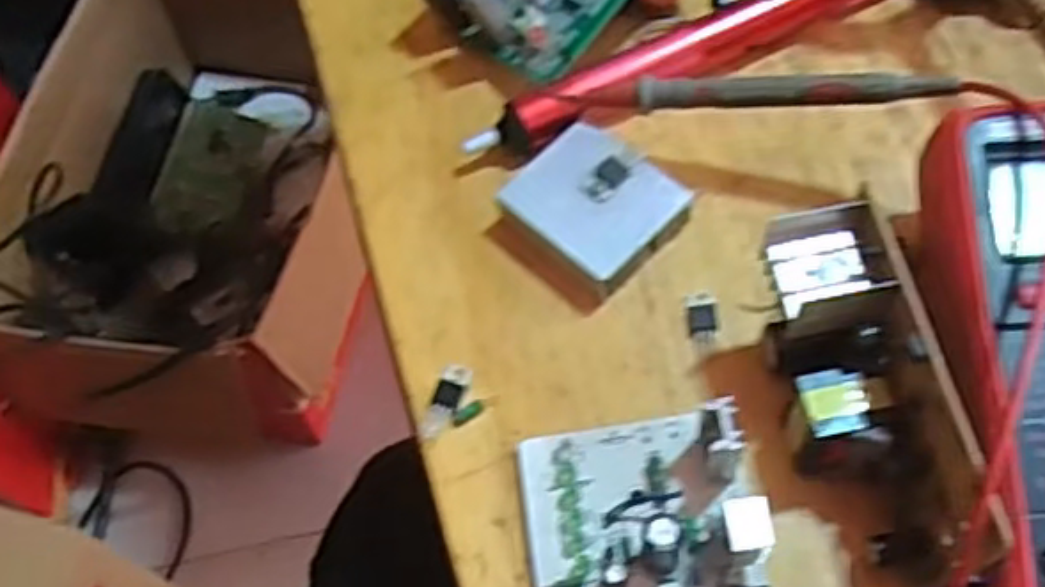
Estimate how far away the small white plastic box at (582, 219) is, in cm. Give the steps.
Edges: (537, 154), (654, 250)
Actual size ≈ 5.4 cm
Apparent size = √((654 − 537)² + (250 − 154)²) = 151 px
Focal length ≈ 1070 px
Distance from the camera = focal length × actual size / apparent size = 1070 × 5.4 / 151 = 38.3 cm
